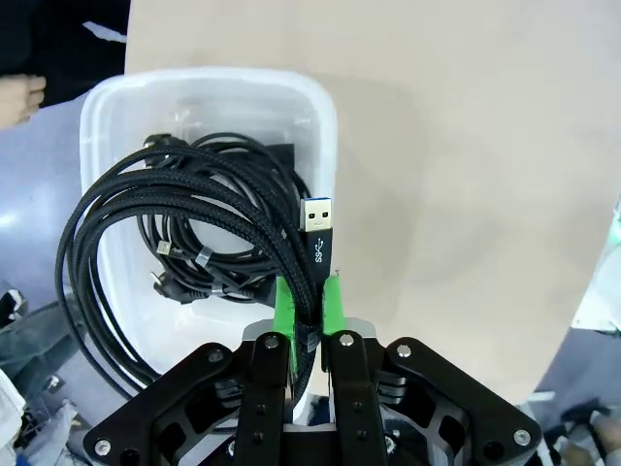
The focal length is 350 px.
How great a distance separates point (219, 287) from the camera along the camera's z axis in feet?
1.181

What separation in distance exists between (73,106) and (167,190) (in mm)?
1586

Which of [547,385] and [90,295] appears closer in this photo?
[90,295]

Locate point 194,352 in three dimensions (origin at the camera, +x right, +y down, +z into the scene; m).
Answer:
(-0.037, 0.037, 0.105)

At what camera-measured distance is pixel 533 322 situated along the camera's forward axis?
392mm

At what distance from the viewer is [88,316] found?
15.8cm

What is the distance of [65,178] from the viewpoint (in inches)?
54.02

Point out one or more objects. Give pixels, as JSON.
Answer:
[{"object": "braided black cable coil", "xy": [126, 222]}, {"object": "clear plastic bin", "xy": [325, 146]}]

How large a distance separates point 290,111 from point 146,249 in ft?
0.711

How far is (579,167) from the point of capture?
0.310 metres

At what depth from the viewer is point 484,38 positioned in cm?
27.8

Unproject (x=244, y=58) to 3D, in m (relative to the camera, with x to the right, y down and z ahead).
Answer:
(-0.066, -0.179, 0.315)

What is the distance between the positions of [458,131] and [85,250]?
32.9 cm

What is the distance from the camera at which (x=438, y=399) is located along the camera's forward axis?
0.090 m

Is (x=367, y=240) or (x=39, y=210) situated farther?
(x=39, y=210)

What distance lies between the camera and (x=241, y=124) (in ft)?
1.072

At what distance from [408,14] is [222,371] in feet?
1.100

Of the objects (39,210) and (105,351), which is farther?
(39,210)
